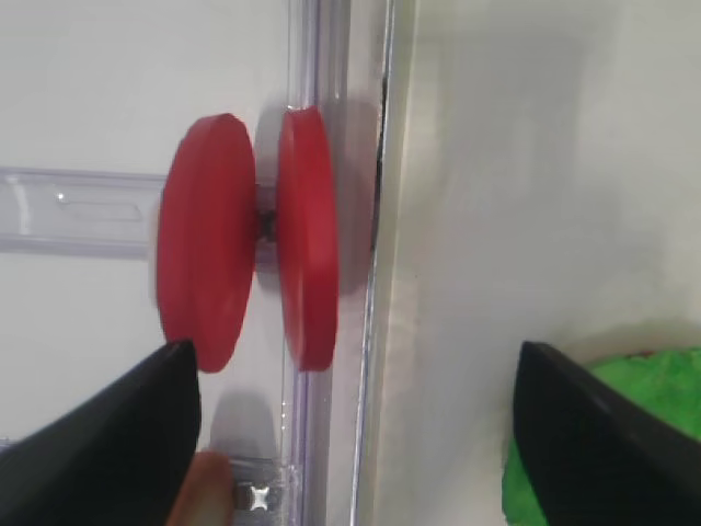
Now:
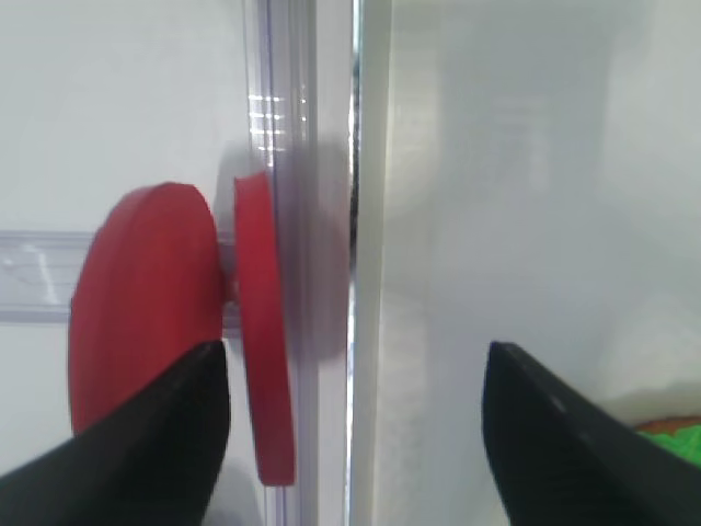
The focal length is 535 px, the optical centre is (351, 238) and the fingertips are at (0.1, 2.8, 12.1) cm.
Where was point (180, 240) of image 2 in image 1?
[232, 174]
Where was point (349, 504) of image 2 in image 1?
[360, 430]
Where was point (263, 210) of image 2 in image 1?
[318, 142]
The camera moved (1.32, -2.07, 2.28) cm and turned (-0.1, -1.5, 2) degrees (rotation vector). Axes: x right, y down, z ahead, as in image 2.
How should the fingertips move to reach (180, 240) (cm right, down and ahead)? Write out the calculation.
Same point in image 1: (232, 174)
Lens distortion: small
Corrected for the turn = (232, 174) rotated by (0.1, 1.5, -2) degrees = (244, 177)
Shift in x = 244 - 180 = 64 px
Pixels from centre = 244 - 351 = -107 px
Depth = (focal length × move right - pixels from centre × move ahead) / shift = (535 × 1.32 - (-107) × 2.28) / 64 = (706.2 - (-243.96)) / 64 = 950.16 / 64 = 14.8 cm
Right of the camera = (x - centre x) × depth / focal length = (180 - 351) × 14.8 / 535 = -4.7 cm
Down from the camera = (y - centre y) × depth / focal length = (240 - 238) × 14.8 / 535 = 0.1 cm
Offset = (right, down, depth) - fingertips = (-4.7, 0.1, 14.8) - (0.1, 2.8, 12.1) = (-4.8, -2.7, 2.7) cm
Would the fingertips close on that exact spot? no
